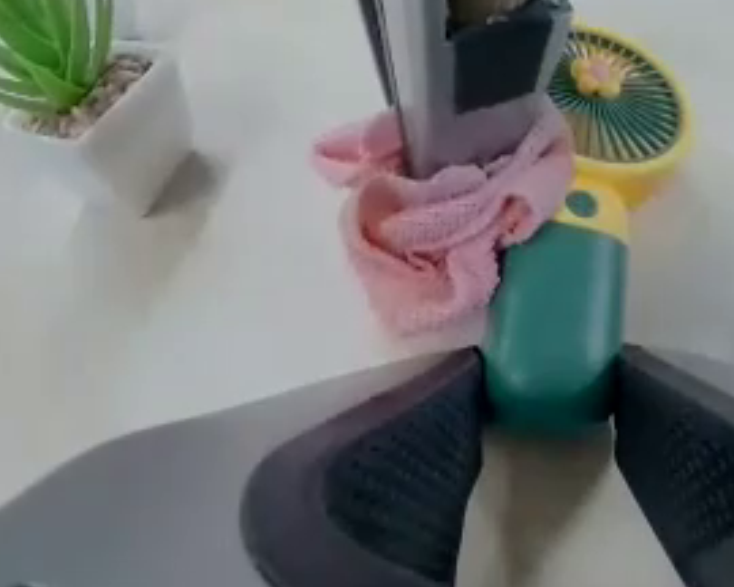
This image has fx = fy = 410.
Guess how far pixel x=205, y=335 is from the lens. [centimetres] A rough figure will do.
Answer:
about 15 cm
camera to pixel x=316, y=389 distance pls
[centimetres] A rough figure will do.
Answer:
about 9 cm
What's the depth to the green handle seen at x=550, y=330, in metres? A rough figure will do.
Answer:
about 0.10 m
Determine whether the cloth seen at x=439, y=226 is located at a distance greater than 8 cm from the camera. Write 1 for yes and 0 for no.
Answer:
1
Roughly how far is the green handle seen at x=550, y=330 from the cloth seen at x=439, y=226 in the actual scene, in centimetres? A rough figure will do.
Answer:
about 4 cm
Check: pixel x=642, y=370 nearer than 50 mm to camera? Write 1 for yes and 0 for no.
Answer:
0
